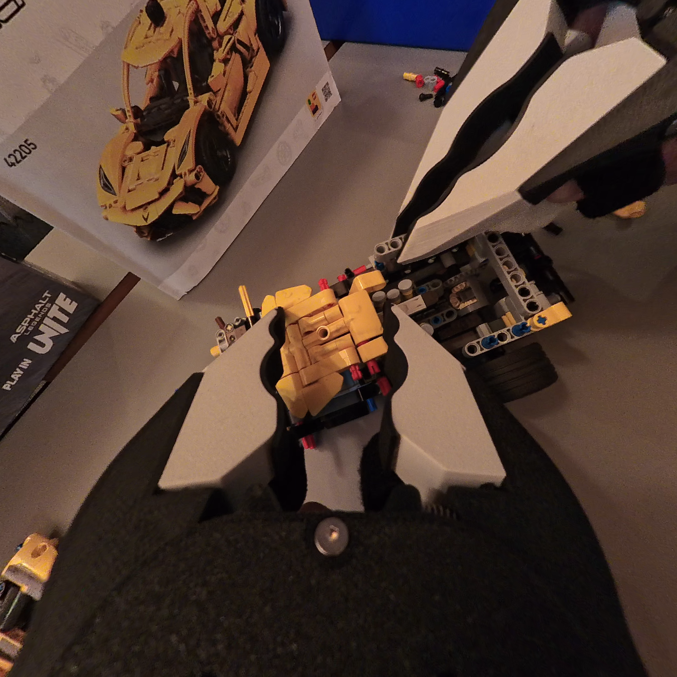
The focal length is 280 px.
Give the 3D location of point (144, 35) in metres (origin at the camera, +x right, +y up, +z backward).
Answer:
(-0.115, 0.180, -0.169)

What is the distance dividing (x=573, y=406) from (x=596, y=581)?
15.5cm

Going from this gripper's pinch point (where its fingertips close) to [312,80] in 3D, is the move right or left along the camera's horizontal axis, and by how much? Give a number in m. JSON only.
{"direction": "left", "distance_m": 0.025}

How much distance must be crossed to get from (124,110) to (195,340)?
0.524 ft

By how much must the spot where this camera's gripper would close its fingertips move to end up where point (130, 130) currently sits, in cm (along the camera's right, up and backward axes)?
(-13.2, 11.7, -2.8)

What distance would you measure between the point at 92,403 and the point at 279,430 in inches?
10.63

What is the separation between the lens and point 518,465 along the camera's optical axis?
6.5cm

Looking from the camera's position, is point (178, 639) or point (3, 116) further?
point (3, 116)

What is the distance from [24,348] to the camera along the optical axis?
24.6 centimetres

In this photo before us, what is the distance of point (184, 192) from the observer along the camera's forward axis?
221 millimetres

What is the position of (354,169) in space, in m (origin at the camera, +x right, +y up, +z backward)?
(0.016, 0.160, -0.269)

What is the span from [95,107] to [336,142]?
19.5cm

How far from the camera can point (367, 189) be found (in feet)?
0.844

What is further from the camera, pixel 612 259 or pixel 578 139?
pixel 612 259

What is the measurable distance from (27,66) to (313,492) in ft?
0.904

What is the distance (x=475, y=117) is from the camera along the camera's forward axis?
118 mm

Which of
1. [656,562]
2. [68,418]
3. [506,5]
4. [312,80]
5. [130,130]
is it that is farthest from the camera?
[312,80]

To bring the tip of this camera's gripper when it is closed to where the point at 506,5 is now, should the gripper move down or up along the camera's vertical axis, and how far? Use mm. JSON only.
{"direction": "up", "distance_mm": 113}

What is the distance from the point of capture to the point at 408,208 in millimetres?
141

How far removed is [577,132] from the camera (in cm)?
8.8

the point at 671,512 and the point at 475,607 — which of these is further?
the point at 671,512

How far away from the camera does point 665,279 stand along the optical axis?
179 mm

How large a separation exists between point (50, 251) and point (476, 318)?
1.507 ft

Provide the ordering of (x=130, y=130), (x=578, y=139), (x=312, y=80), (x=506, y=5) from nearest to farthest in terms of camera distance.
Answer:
(x=578, y=139) → (x=506, y=5) → (x=130, y=130) → (x=312, y=80)

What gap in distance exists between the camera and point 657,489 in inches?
5.85

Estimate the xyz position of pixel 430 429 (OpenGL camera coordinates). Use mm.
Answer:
(24, -24, -74)

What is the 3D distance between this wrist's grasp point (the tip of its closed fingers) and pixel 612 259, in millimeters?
191
